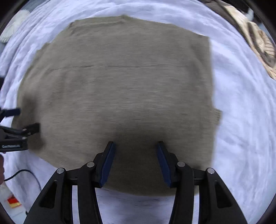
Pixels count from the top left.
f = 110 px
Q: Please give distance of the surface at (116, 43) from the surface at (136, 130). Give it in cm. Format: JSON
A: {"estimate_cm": 14.2}
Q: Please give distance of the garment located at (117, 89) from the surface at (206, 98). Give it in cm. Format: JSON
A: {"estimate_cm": 12.6}
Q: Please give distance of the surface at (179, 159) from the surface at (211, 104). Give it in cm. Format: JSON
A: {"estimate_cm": 9.1}
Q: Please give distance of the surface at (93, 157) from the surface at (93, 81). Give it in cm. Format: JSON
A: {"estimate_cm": 10.7}
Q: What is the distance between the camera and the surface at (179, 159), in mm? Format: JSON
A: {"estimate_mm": 119}
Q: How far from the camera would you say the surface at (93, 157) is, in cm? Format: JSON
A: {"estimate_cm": 12.8}
